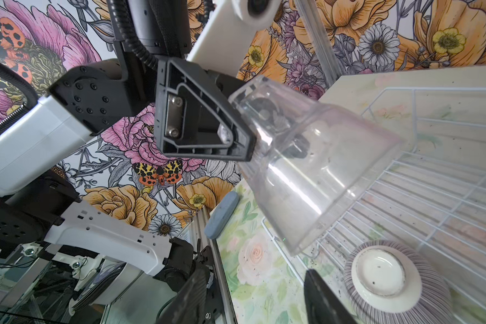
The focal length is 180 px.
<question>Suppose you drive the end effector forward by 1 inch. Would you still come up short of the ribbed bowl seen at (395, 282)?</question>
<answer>yes</answer>
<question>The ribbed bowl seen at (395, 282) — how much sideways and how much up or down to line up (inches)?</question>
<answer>6.1 inches to the right and 3.9 inches down.</answer>
